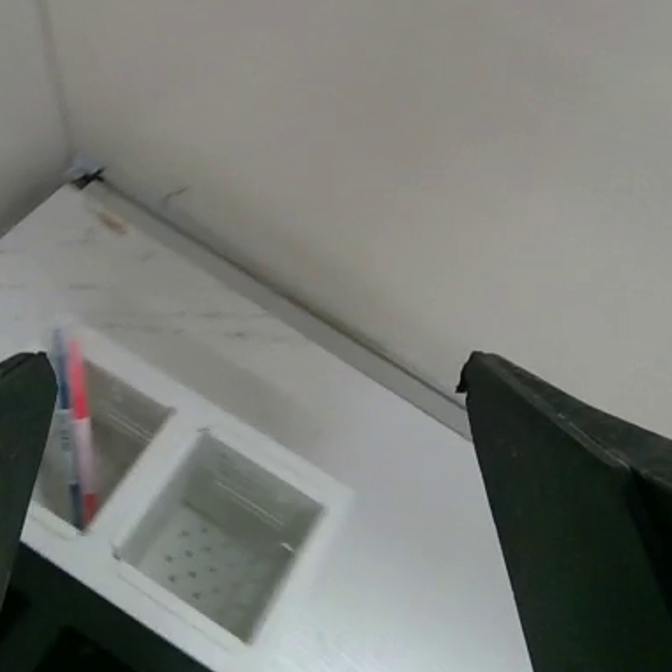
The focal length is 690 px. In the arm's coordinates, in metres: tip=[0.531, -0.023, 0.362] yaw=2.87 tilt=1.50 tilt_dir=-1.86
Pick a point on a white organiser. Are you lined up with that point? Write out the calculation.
White organiser: at (166, 459)
Spot straight below the gripper: (172, 627)
Error right in the image ≈ -0.014 m
Error up in the image ≈ 0.058 m
Image right, in the arm's axes = (cos(yaw), sin(yaw)) = (cos(2.87), sin(2.87)) = (-0.963, 0.268)
Image up, in the arm's axes = (-sin(yaw), cos(yaw)) = (-0.268, -0.963)
Move = error right × image right + error up × image up = -0.014 × (-0.963, 0.268) + 0.058 × (-0.268, -0.963) = (-0.002, -0.060) m
Goal = tip + move = (0.531, -0.023) + (-0.002, -0.060) = (0.529, -0.083) m
Length of the move = √((-0.002)² + (-0.060)²) = 0.060 m
Lined up (within 0.02 m)? 0.060 ≥ 0.02, so no
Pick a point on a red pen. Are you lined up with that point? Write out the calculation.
Red pen: at (78, 406)
Spot straight below the gripper: (172, 627)
Error right in the image ≈ -0.064 m
Error up in the image ≈ 0.090 m
Image right, in the arm's axes = (cos(yaw), sin(yaw)) = (cos(2.87), sin(2.87)) = (-0.963, 0.268)
Image up, in the arm's axes = (-sin(yaw), cos(yaw)) = (-0.268, -0.963)
Move = error right × image right + error up × image up = -0.064 × (-0.963, 0.268) + 0.090 × (-0.268, -0.963) = (0.038, -0.104) m
Goal = tip + move = (0.531, -0.023) + (0.038, -0.104) = (0.569, -0.127) m
Length of the move = √(0.038² + (-0.104)²) = 0.111 m
Lined up (within 0.02 m)? 0.111 ≥ 0.02, so no
